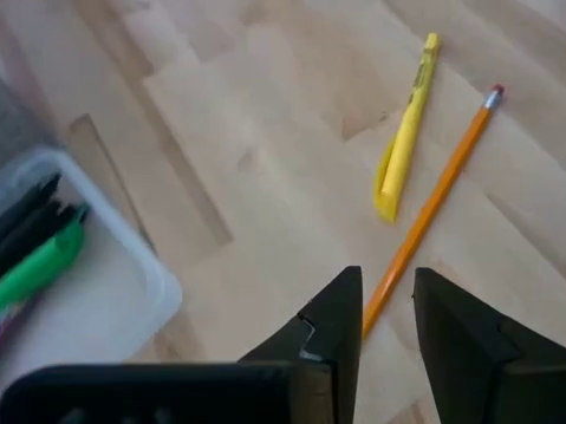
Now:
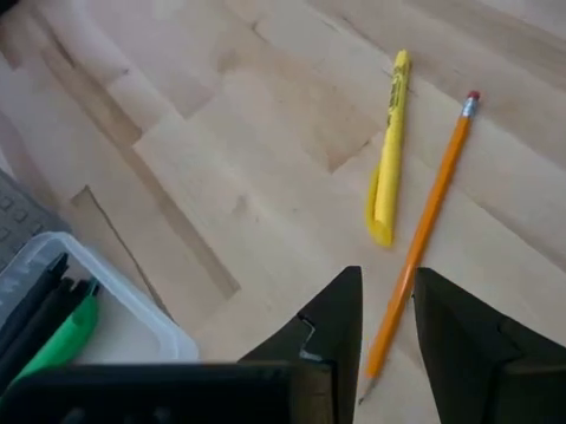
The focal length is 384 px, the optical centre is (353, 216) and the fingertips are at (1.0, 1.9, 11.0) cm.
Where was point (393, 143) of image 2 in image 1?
[411, 122]
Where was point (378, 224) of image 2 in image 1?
[384, 199]
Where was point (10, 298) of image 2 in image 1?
out of view
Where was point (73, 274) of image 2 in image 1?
[62, 197]
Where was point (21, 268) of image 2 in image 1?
[9, 181]
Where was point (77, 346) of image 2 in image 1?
[56, 269]
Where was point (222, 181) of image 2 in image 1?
[231, 131]
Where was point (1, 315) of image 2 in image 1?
out of view
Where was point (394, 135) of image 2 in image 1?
[413, 114]
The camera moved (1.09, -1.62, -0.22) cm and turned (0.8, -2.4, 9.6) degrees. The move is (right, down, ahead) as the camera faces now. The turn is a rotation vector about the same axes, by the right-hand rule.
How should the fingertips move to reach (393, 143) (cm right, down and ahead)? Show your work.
Match in image 1: (411, 122)
Lens distortion: small
Corrected for the turn = (411, 122) rotated by (-0.8, 2.4, -9.6) degrees = (411, 117)
Shift in y = 117 - 143 = -26 px
Pixels from centre = 117 - 216 = -99 px
Depth = (focal length × move down - pixels from centre × move ahead) / shift = (384 × (-1.62) - (-99) × (-0.22)) / (-26) = (-622.08 - 21.78) / (-26) = -643.86 / (-26) = 24.8 cm
Right of the camera = (x - centre x) × depth / focal length = (393 - 353) × 24.8 / 384 = 2.6 cm
Down from the camera = (y - centre y) × depth / focal length = (143 - 216) × 24.8 / 384 = -4.7 cm
From the fingertips = (right, down, depth) - fingertips = (2.6, -4.7, 24.8) - (1.0, 1.9, 11.0) = (1.6, -6.6, 13.8) cm
Would the fingertips close on that exact spot? no
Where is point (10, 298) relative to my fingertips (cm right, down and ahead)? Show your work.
Match in image 1: out of view, so can't triangulate
Estimated depth ≈ 23.1 cm
Right of the camera ≈ -20.9 cm
Down from the camera ≈ 5.0 cm
From the fingertips = (right, down, depth) - fingertips = (-20.9, 5.0, 23.1) - (1.0, 1.9, 11.0) = (-21.9, 3.1, 12.1) cm
Would the fingertips close on that exact spot? no
